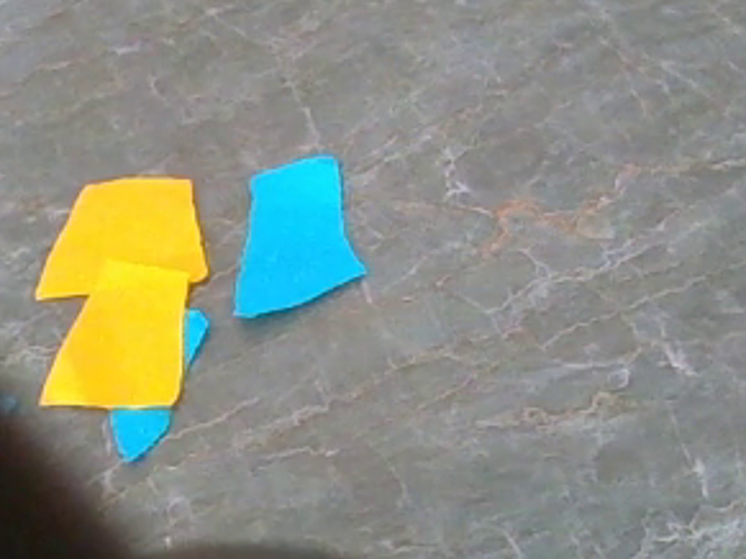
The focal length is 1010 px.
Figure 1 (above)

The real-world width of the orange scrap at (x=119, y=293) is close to two inches.
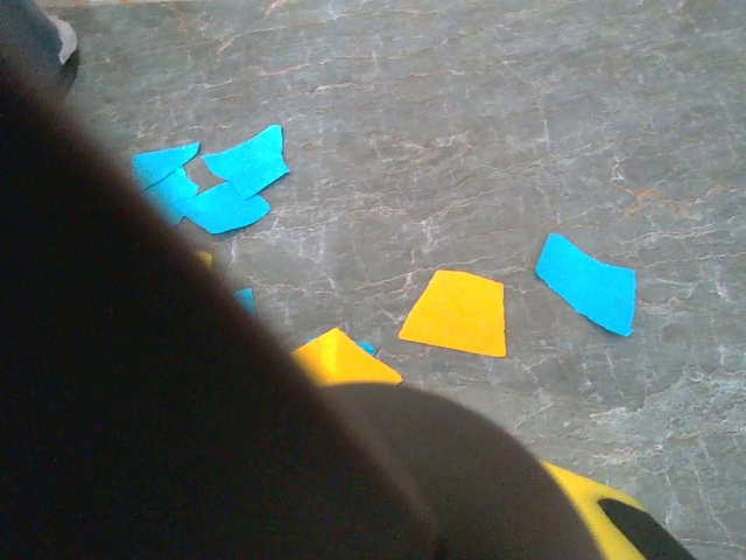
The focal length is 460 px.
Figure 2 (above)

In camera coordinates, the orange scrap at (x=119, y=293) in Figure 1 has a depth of fifteen inches.
